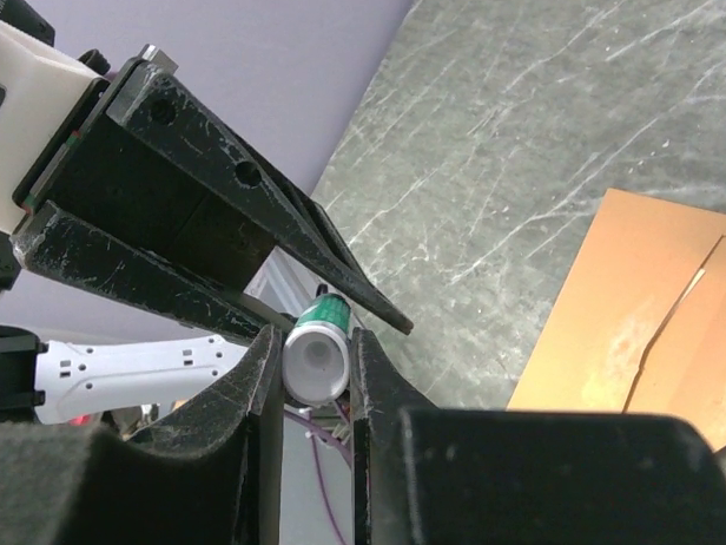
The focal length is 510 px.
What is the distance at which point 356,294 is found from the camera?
0.18 m

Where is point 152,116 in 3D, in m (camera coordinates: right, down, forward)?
(-0.064, -0.047, 0.152)

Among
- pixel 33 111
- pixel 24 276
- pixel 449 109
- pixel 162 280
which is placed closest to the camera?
pixel 33 111

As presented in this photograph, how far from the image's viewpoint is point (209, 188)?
0.568 feet

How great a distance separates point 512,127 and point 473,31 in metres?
0.14

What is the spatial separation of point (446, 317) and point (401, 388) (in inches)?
17.76

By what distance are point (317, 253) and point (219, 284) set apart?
3.9 centimetres

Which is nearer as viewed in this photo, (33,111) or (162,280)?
(33,111)

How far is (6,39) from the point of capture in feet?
0.42

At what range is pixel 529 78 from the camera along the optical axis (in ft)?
1.67

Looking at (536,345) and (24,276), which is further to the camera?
(24,276)

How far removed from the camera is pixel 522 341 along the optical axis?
0.47 meters

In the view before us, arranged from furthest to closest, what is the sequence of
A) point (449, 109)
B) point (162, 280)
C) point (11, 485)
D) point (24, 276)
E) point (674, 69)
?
point (24, 276), point (449, 109), point (674, 69), point (162, 280), point (11, 485)

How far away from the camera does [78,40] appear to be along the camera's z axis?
1.769ft

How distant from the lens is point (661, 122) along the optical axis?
1.343ft

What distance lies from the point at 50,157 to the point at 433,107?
1.679 feet

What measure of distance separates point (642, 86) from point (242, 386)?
1.480ft

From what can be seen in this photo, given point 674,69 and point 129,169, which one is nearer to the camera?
point 129,169

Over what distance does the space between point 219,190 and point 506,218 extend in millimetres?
385

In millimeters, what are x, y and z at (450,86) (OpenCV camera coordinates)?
(100, -213, 591)

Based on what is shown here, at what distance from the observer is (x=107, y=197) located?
0.16 m

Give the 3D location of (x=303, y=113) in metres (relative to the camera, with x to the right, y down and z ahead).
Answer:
(-0.083, -0.220, 0.708)

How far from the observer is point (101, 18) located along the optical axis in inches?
21.24
